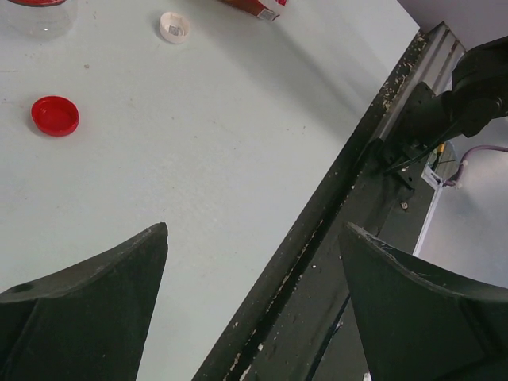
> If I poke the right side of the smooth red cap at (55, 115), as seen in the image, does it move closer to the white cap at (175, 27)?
no
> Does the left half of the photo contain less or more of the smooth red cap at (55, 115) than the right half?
more
